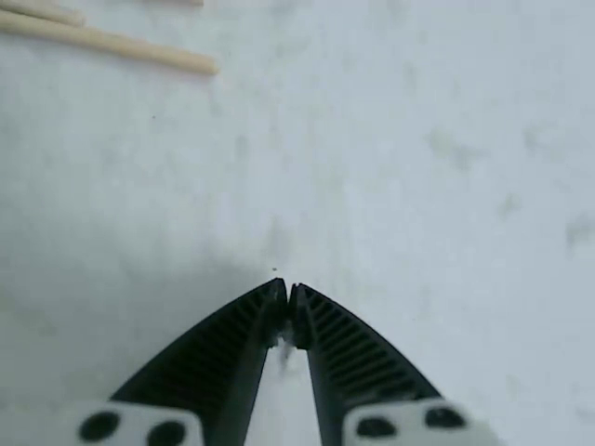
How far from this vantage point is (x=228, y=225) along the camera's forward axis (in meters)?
0.154

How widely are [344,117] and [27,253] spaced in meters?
0.122

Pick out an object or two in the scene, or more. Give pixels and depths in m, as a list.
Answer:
- table (417, 139): 0.177 m

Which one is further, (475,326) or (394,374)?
(475,326)

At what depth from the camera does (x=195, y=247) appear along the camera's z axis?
15.0 cm

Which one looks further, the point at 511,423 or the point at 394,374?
the point at 511,423

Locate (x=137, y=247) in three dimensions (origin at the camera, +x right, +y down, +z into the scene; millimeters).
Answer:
(-59, 8, 145)

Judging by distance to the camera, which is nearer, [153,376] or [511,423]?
[153,376]

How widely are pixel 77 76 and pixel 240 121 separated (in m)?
0.056

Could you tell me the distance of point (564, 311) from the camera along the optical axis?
0.190 metres

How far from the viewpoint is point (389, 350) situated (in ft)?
0.326

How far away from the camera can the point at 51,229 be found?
0.455 ft

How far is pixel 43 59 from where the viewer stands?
5.59 inches

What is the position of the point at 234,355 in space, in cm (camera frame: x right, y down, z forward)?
(-1.7, 3.1, 9.8)

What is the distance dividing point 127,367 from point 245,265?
52mm

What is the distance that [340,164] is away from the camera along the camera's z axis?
0.167 metres

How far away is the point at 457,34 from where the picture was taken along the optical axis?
18.5cm
